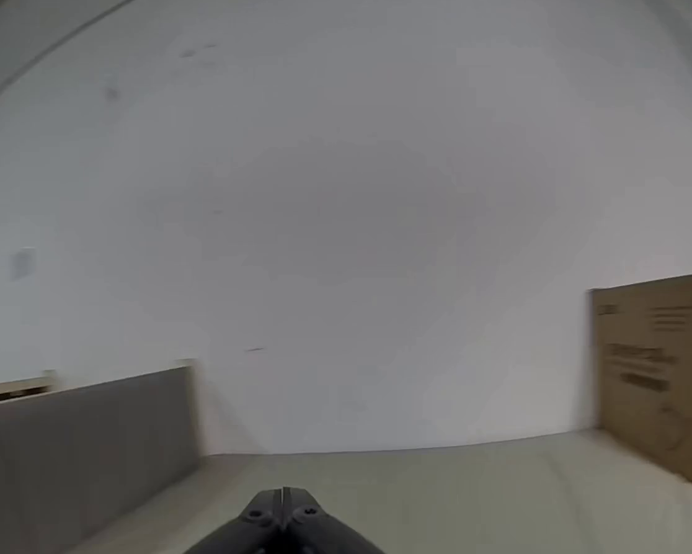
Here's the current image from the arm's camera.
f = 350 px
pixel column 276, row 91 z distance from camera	53.5 in
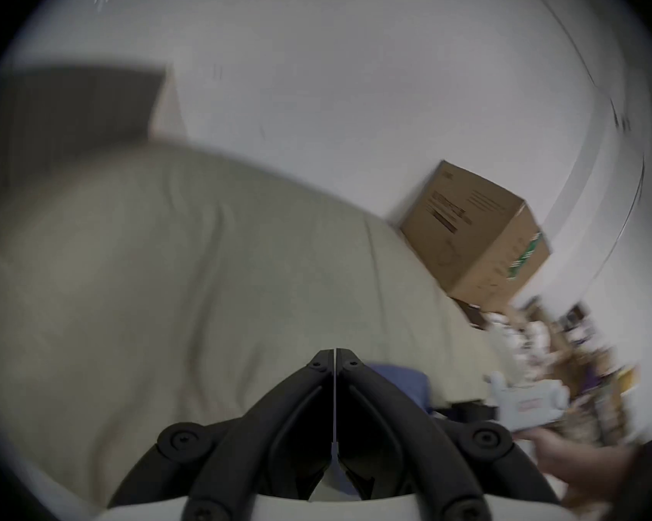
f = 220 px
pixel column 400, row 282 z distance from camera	24.7 in
